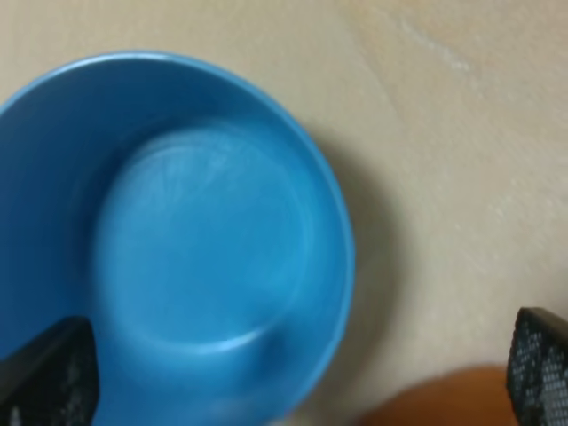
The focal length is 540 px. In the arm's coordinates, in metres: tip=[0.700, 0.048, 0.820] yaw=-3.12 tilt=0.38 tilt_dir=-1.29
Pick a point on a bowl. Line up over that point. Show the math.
Bowl: pixel (174, 212)
Going straight down, the gripper lands at: (306, 295)
Error right in the image ≈ -0.047 m
Error up in the image ≈ 0.027 m
Image right, in the arm's axes = (cos(yaw), sin(yaw)) = (cos(-3.12), sin(-3.12)) = (-1.000, -0.022)
Image up, in the arm's axes = (-sin(yaw), cos(yaw)) = (0.022, -1.000)
Move = error right × image right + error up × image up = -0.047 × (-1.000, -0.022) + 0.027 × (0.022, -1.000) = (0.048, -0.026) m
Target = tip + move = (0.700, 0.048) + (0.048, -0.026) = (0.748, 0.022) m
Distance to move = √(0.048² + (-0.026)²) = 0.055 m
Already lined up (within 0.02 m)? 0.055 ≥ 0.02, so no
